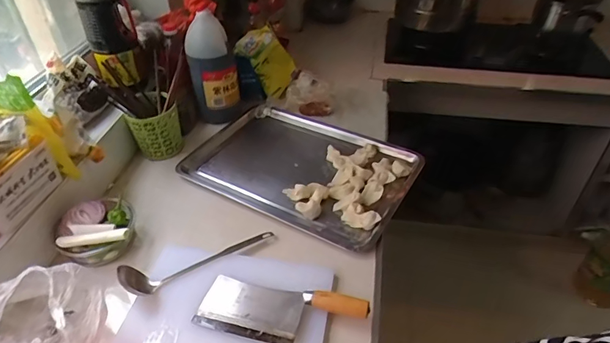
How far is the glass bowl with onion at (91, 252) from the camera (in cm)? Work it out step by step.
Edges: (129, 203), (74, 262)
Real size ≈ 15.2 cm
Size in the image = √((129 − 74)² + (262 − 203)²) = 81 px
Focal length ≈ 430 px
Distance from the camera = focal length × real size / size in the image = 430 × 15.2 / 81 = 80.7 cm
